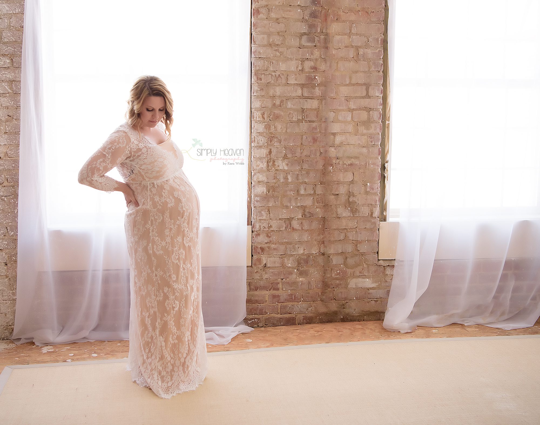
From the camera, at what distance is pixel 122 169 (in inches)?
88.1

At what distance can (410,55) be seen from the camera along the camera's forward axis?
3059mm

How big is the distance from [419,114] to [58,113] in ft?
8.38

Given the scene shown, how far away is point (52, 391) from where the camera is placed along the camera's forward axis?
2.29m

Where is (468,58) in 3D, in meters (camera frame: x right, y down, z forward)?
(1.47, -1.14, 3.10)

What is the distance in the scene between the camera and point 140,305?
2.26m

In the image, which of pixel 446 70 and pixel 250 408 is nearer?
pixel 250 408

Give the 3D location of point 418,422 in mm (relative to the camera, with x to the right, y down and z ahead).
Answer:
(710, 1002, 2002)

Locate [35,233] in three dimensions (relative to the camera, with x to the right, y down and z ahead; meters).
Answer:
(-1.59, 0.14, 2.85)

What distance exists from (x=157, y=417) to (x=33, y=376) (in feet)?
2.98

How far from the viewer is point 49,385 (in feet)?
7.68

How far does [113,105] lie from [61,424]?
6.38ft

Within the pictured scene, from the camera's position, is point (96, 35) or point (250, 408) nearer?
point (250, 408)

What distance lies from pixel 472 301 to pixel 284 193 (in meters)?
1.73

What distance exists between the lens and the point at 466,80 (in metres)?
3.12

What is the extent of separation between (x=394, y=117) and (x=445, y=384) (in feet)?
6.05

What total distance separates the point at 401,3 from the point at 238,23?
1.19 m

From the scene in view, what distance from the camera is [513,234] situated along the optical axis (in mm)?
3352

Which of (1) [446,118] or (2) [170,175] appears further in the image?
(1) [446,118]

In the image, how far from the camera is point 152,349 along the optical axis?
7.36 feet

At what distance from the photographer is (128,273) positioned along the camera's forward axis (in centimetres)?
299
